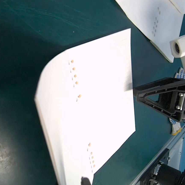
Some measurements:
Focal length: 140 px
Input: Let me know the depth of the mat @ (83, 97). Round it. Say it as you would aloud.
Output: twenty-one centimetres
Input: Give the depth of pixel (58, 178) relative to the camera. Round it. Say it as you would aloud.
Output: seven centimetres
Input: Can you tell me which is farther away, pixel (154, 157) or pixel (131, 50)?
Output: pixel (154, 157)
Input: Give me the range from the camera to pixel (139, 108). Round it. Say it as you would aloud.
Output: thirty-five centimetres
